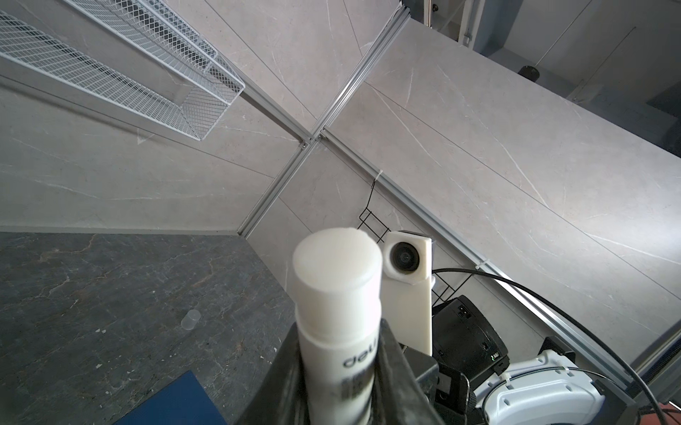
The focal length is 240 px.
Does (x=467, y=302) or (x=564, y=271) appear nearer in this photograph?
(x=467, y=302)

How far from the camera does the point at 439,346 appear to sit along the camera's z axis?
0.22 m

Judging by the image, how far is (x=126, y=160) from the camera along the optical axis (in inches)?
18.94

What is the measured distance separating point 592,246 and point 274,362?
2.692 ft

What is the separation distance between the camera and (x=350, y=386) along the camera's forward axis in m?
0.07

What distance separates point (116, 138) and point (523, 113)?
0.98m

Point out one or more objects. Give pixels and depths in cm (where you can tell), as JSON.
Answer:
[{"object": "small clear cap", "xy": [191, 319]}, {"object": "navy envelope", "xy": [173, 403], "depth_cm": 35.8}]

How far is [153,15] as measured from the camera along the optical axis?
1.171 feet

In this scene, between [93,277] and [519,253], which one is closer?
[93,277]

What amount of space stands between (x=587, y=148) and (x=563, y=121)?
0.09 metres

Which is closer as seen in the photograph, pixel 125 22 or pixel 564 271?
pixel 125 22

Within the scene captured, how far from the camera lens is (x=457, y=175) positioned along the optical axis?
2.343 ft

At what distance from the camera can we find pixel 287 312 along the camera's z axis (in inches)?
27.98

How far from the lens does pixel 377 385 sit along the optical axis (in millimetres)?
76

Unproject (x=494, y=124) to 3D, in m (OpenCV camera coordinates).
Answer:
(0.454, -0.211, 0.698)

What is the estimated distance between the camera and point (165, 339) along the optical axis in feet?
1.38

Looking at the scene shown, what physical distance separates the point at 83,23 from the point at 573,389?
2.564ft

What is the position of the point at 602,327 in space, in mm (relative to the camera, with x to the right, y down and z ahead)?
(614, 279, 558)
